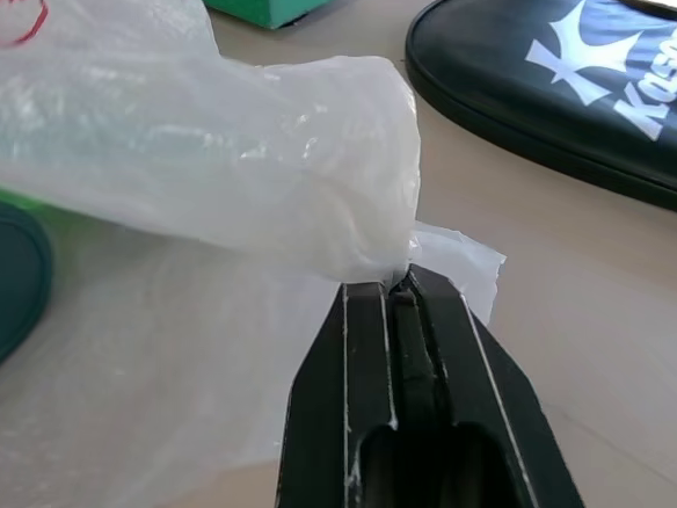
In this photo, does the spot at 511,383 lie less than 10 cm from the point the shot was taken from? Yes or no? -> yes
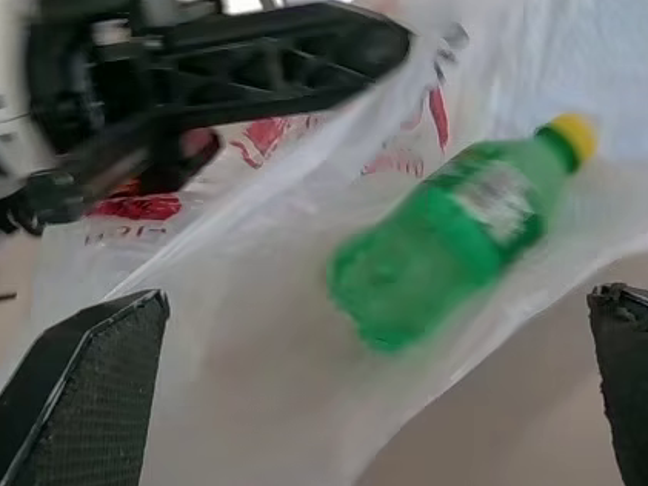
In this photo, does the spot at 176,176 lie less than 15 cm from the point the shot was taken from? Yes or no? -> no
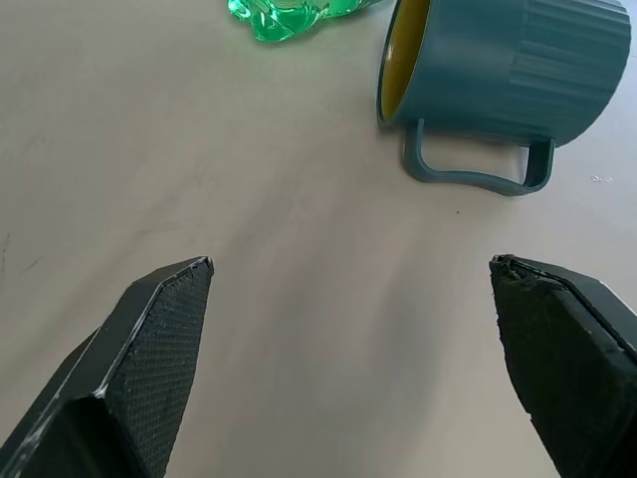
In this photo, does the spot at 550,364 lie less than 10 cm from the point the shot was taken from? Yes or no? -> yes
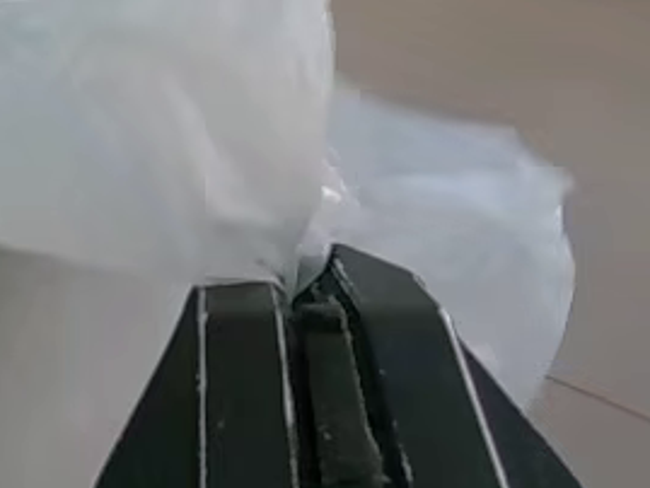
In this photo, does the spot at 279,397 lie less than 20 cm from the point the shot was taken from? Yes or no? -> yes
